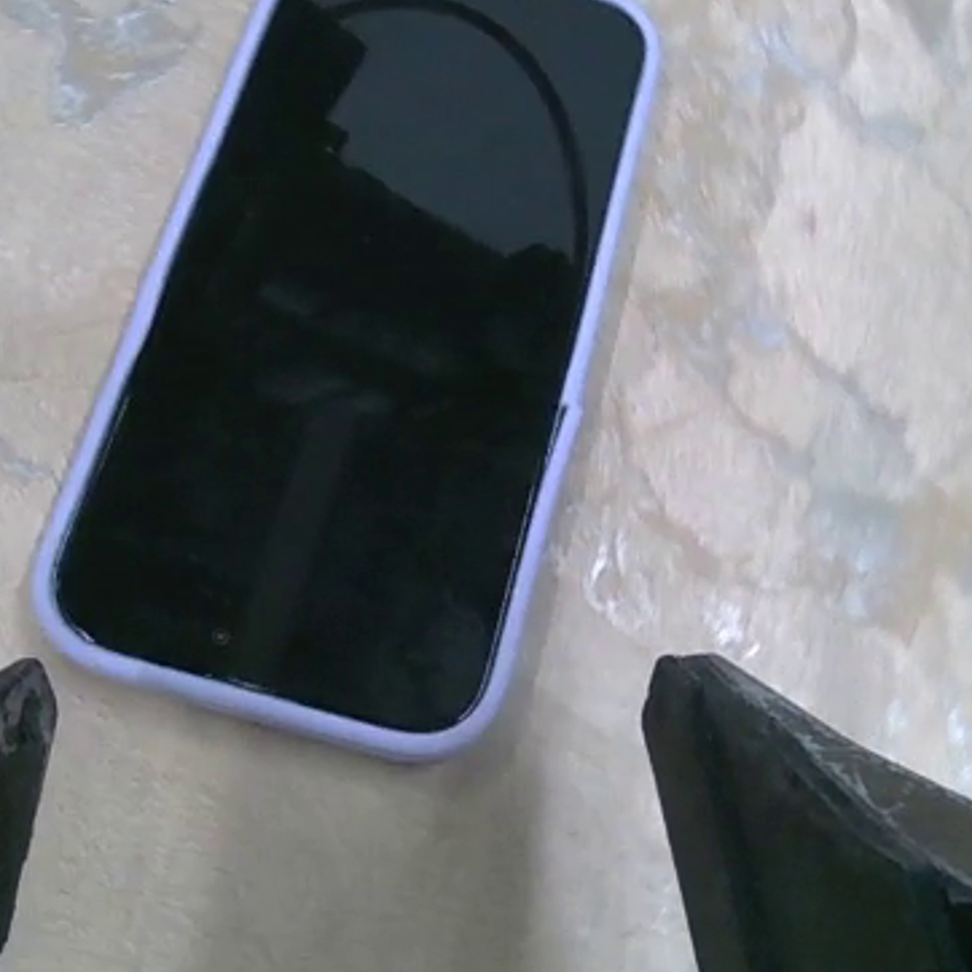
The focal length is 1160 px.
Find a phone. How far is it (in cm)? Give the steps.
Location: (318, 468)
Edge pixels: (151, 268), (583, 399)
Size in the image = sqrt((583 - 151)**2 + (399 - 268)**2) = 451 px
Actual size ~ 7.8 cm
Depth = focal length * actual size / size in the image = 1160 * 7.8 / 451 = 20.1 cm
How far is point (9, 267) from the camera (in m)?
0.20
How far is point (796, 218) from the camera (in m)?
0.23
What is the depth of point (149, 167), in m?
0.21
